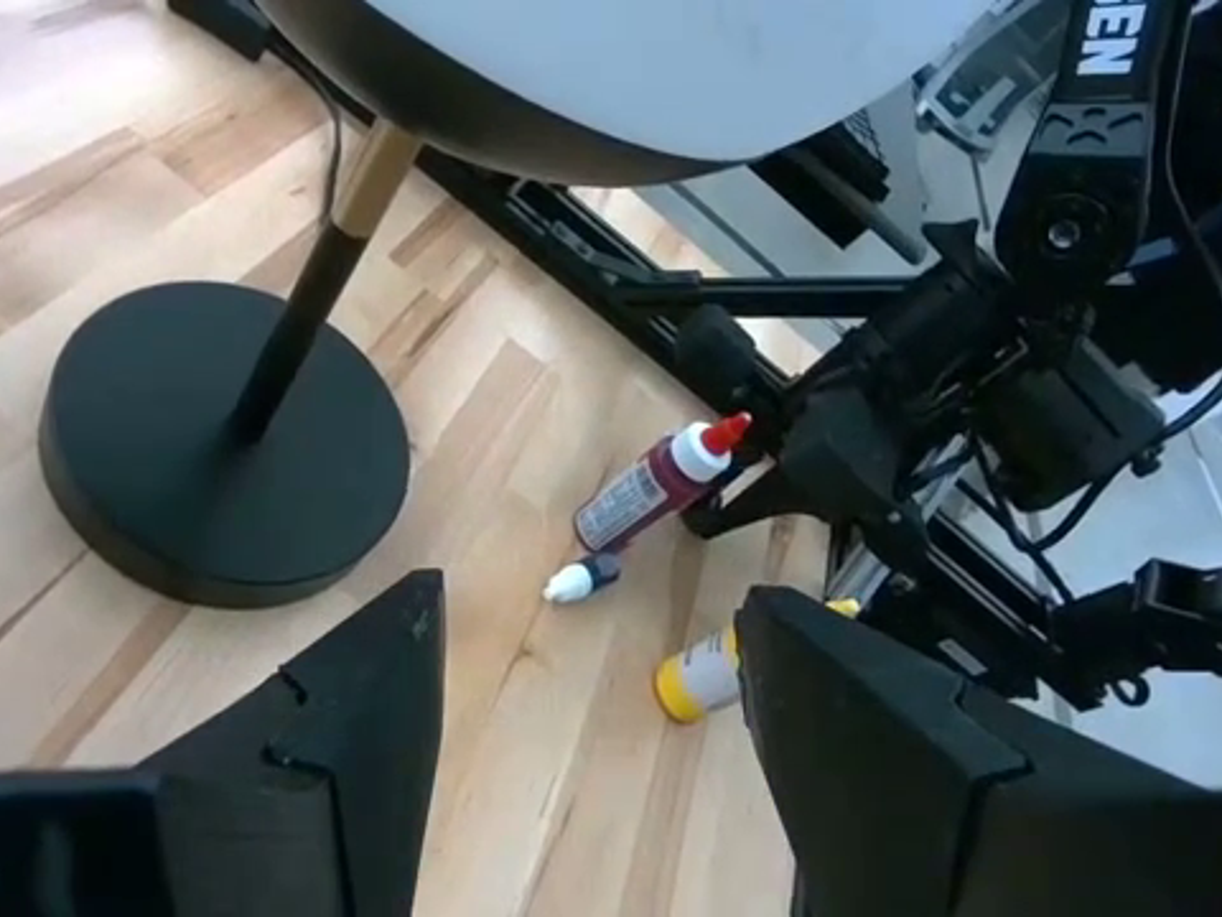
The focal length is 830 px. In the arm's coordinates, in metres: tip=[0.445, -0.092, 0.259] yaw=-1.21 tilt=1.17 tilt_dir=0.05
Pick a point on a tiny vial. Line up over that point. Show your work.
Tiny vial: pixel (579, 584)
Where the gripper would land: below the image
Error right in the image ≈ 0.164 m
Error up in the image ≈ 0.175 m
Image right, in the arm's axes = (cos(yaw), sin(yaw)) = (cos(-1.21), sin(-1.21)) = (0.353, -0.936)
Image up, in the arm's axes = (-sin(yaw), cos(yaw)) = (0.936, 0.353)
Move = error right × image right + error up × image up = 0.164 × (0.353, -0.936) + 0.175 × (0.936, 0.353) = (0.222, -0.092) m
New position = tip + move = (0.445, -0.092) + (0.222, -0.092) = (0.667, -0.184) m
Length of the move = √(0.222² + (-0.092)²) = 0.240 m
Lined up to begin with (within 0.02 m)? 0.240 ≥ 0.02, so no
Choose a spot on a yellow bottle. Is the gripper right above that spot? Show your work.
Yellow bottle: pixel (701, 676)
Where the gripper would land: below the image
Error right in the image ≈ 0.225 m
Error up in the image ≈ 0.134 m
Image right, in the arm's axes = (cos(yaw), sin(yaw)) = (cos(-1.21), sin(-1.21)) = (0.353, -0.936)
Image up, in the arm's axes = (-sin(yaw), cos(yaw)) = (0.936, 0.353)
Move = error right × image right + error up × image up = 0.225 × (0.353, -0.936) + 0.134 × (0.936, 0.353) = (0.205, -0.163) m
New position = tip + move = (0.445, -0.092) + (0.205, -0.163) = (0.650, -0.255) m
Length of the move = √(0.205² + (-0.163)²) = 0.262 m
Lined up (within 0.02 m)? 0.262 ≥ 0.02, so no
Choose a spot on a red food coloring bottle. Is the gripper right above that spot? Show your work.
Red food coloring bottle: pixel (653, 490)
Where the gripper would land: below the image
Error right in the image ≈ 0.175 m
Error up in the image ≈ 0.208 m
Image right, in the arm's axes = (cos(yaw), sin(yaw)) = (cos(-1.21), sin(-1.21)) = (0.353, -0.936)
Image up, in the arm's axes = (-sin(yaw), cos(yaw)) = (0.936, 0.353)
Move = error right × image right + error up × image up = 0.175 × (0.353, -0.936) + 0.208 × (0.936, 0.353) = (0.256, -0.090) m
New position = tip + move = (0.445, -0.092) + (0.256, -0.090) = (0.701, -0.182) m
Length of the move = √(0.256² + (-0.090)²) = 0.271 m
Lined up (within 0.02 m)? 0.271 ≥ 0.02, so no
